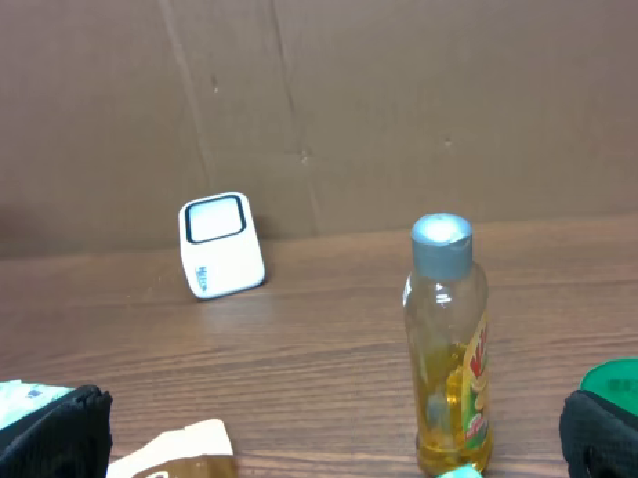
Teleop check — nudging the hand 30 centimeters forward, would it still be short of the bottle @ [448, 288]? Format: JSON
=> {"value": false}
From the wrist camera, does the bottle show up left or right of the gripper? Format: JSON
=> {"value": "right"}
